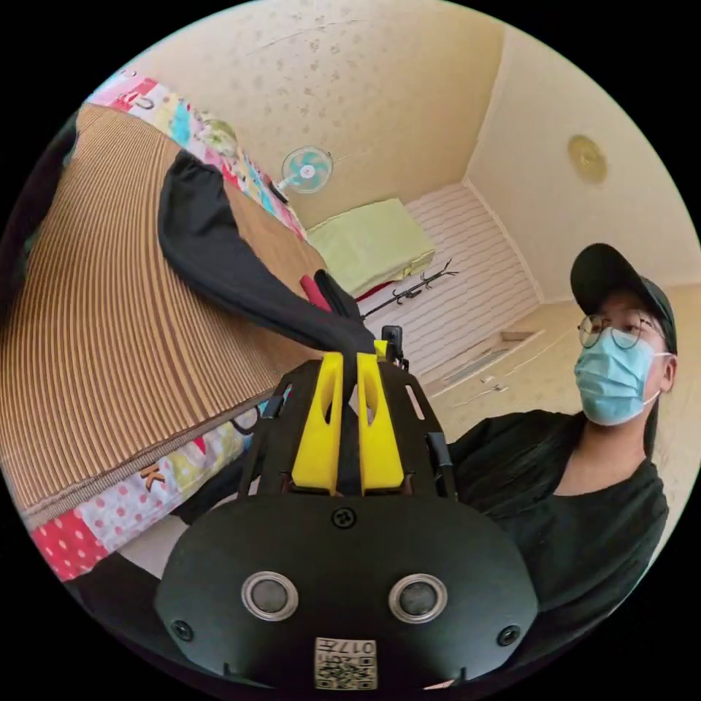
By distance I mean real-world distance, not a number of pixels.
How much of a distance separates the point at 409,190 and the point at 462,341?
1961mm

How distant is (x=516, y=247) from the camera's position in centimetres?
201.2

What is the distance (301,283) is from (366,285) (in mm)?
1480

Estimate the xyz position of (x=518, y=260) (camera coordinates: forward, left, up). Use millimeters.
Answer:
(2072, -2211, 1331)

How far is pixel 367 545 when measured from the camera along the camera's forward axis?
0.040 metres

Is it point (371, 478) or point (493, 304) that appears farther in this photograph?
point (493, 304)

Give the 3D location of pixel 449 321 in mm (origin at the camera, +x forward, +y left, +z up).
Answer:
(2360, -1170, 461)

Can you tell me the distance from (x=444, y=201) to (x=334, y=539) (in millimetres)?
3170

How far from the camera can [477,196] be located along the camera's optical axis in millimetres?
1982

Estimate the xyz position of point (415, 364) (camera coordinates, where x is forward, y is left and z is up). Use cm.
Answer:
(251.2, -76.1, -6.7)

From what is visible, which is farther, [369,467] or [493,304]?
[493,304]

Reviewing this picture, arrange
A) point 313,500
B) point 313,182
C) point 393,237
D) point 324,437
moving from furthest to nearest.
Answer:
point 393,237
point 313,182
point 324,437
point 313,500

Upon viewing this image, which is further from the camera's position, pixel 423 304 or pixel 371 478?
pixel 423 304

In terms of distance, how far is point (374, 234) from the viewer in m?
1.932

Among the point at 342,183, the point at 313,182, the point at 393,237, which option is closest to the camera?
the point at 313,182

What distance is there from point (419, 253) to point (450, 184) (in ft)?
4.550

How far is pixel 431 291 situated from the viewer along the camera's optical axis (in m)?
2.324

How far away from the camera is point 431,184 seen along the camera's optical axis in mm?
1912

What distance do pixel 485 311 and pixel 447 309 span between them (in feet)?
1.716

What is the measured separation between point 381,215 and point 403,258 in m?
0.554

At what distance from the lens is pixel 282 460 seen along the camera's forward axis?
0.066 metres

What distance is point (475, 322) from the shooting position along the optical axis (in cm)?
231.0

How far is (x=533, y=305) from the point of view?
2.139m
